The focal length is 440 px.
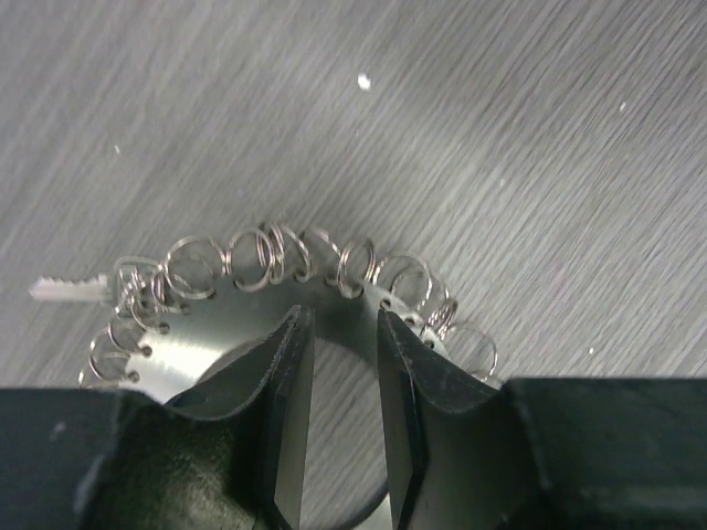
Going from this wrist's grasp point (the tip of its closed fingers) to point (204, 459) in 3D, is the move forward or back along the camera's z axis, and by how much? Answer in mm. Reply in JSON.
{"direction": "back", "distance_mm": 100}

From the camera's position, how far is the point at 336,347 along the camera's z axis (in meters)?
0.167

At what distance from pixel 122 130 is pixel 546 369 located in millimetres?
186

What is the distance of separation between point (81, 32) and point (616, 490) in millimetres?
203

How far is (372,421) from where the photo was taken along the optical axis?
16.9cm

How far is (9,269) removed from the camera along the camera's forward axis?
0.166 meters

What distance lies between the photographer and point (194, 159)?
0.162 m

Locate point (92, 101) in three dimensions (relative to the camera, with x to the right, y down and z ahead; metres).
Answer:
(-0.098, -0.062, 0.161)

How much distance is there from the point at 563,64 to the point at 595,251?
0.070 metres

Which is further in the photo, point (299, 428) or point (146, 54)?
point (146, 54)

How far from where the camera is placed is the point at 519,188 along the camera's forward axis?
0.162 metres

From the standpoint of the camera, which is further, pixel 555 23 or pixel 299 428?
pixel 555 23

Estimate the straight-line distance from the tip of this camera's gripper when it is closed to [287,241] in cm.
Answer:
3.9

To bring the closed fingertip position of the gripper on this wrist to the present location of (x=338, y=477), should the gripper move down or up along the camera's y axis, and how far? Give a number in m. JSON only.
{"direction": "down", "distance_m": 0.065}

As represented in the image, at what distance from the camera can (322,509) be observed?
0.173 m

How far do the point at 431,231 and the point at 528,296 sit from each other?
4.5 cm

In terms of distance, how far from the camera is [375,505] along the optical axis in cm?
17.2

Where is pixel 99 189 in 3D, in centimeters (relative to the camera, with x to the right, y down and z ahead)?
(-9.7, -3.0, 16.3)

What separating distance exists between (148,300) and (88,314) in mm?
25

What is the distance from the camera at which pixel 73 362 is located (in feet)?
0.555

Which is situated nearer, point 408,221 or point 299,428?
point 299,428

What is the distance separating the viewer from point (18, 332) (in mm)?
168

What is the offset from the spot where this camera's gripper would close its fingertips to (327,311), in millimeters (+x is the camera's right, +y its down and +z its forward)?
(-7, -1, 16)

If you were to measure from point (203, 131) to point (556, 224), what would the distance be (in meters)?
0.137

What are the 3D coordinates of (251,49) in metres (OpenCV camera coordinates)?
(-0.038, -0.081, 0.159)
